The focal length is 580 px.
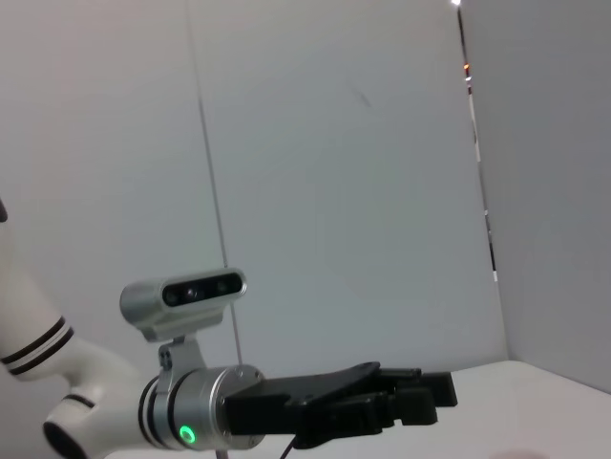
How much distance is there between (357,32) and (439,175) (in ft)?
0.814

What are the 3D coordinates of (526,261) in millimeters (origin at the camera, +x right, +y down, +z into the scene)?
(309, 44, 838)

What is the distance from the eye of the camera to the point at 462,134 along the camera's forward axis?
906 millimetres

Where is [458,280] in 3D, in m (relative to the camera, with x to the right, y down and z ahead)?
(0.229, 0.078, 0.905)

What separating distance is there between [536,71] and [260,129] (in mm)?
379

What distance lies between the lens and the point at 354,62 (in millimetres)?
867

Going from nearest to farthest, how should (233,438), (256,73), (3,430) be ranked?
(233,438) → (3,430) → (256,73)

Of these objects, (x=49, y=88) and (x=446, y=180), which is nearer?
(x=49, y=88)

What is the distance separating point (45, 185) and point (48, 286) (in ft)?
0.439

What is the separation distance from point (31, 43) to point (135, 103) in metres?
0.148

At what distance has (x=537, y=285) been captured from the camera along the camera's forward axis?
82.1 centimetres

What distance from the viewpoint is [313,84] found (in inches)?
33.57

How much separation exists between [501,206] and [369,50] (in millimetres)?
307

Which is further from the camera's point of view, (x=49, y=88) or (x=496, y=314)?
(x=496, y=314)

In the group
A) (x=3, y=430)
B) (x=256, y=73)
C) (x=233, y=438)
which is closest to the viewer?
(x=233, y=438)

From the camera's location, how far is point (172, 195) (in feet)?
2.647

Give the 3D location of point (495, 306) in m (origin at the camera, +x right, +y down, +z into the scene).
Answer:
(0.290, 0.119, 0.917)

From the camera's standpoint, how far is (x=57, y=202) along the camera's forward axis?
0.773 meters

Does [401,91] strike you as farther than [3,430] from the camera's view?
Yes

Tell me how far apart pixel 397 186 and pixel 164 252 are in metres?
0.358

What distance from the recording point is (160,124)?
803 millimetres

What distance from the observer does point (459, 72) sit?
90.5cm

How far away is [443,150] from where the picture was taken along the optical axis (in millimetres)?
899
